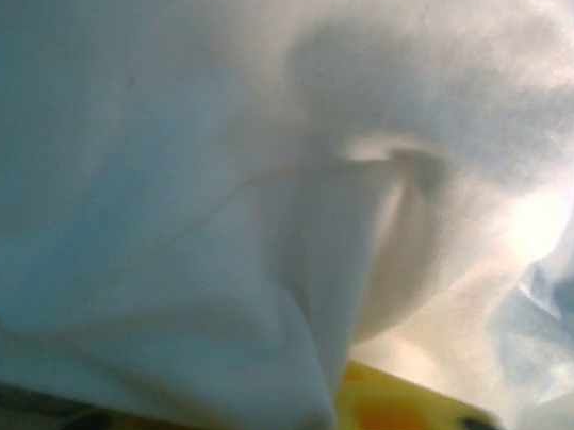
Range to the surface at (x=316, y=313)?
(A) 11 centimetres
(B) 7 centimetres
B
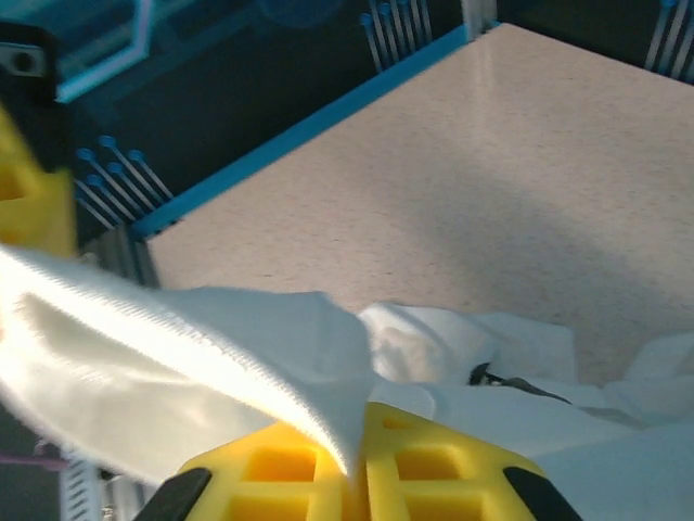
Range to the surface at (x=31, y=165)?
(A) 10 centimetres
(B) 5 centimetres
A
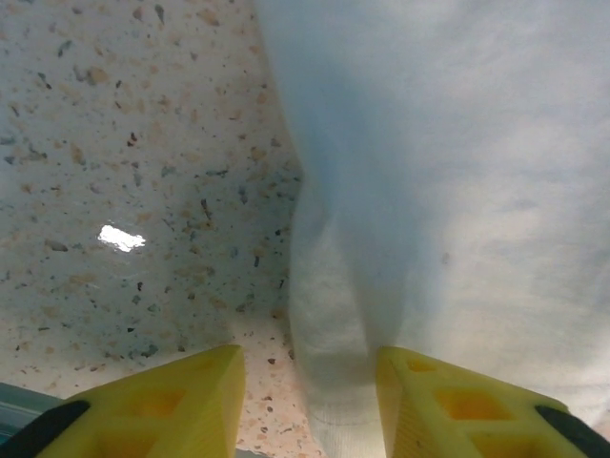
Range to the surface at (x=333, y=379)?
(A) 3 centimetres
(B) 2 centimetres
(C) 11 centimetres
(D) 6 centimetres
C
